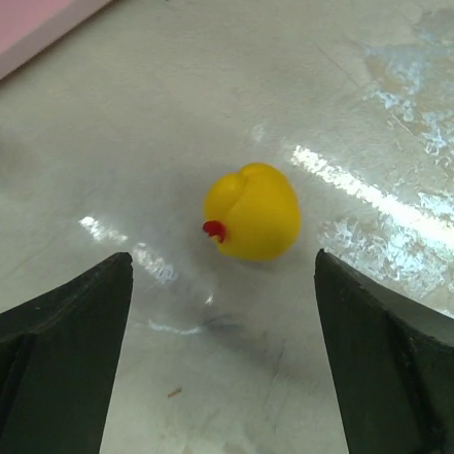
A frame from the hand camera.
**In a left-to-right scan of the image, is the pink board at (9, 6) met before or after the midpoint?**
before

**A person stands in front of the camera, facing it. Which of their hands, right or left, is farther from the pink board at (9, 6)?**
left

